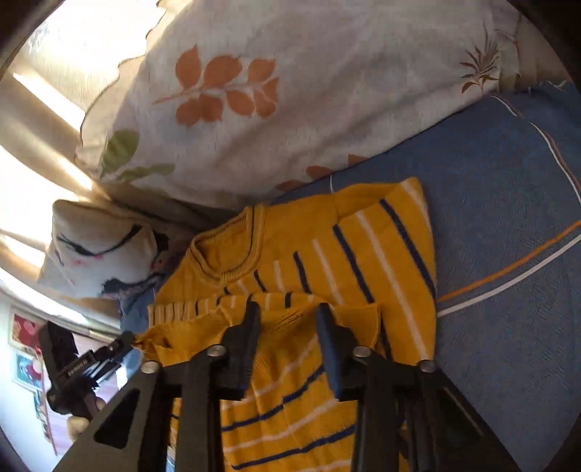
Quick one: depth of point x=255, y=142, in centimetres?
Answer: Close to 17.1 cm.
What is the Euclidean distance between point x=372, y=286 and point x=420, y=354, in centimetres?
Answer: Best guess: 5.6 cm.
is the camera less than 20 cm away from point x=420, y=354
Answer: Yes.
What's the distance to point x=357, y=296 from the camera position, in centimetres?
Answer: I'd say 14.5 cm.
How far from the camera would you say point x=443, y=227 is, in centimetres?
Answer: Roughly 13.2 cm from the viewpoint.
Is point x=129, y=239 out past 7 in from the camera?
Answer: Yes.
